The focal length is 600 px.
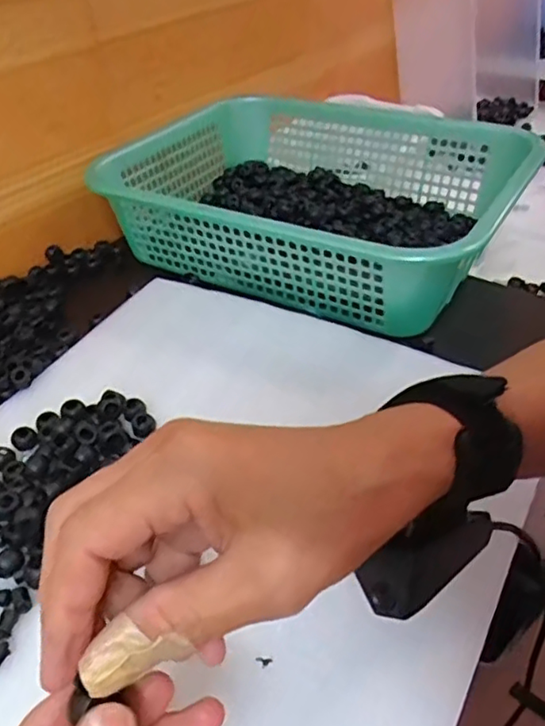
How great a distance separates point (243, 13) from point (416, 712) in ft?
4.009

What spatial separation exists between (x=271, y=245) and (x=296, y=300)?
6.1cm

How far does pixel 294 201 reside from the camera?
66.4cm

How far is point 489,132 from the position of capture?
2.097ft

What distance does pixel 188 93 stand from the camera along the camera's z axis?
54.68 inches

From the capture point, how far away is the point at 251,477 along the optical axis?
0.607ft

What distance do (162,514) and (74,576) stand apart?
0.105 feet

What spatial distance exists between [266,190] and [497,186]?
0.251 meters

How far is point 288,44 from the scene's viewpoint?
1177 mm

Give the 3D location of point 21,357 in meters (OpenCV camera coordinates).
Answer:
(-0.210, -0.005, 0.499)

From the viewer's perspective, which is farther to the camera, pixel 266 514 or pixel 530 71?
pixel 530 71

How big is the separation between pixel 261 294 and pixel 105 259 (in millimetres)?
201

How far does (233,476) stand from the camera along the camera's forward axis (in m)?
0.183

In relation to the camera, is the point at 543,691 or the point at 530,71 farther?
the point at 530,71

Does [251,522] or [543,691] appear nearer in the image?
[251,522]

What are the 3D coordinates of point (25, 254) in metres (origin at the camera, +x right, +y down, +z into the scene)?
(-0.274, -0.121, 0.666)

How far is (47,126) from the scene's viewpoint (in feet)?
2.088

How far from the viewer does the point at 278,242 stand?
49.8 cm

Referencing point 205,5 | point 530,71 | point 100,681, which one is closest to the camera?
point 100,681

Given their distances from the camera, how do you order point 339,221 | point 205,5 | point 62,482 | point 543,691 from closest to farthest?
point 62,482 → point 339,221 → point 543,691 → point 205,5

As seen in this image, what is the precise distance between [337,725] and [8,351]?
39.0cm

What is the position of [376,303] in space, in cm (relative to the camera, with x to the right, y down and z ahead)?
(8.5, -4.8, 49.2)

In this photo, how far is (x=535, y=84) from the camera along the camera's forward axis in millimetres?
1386
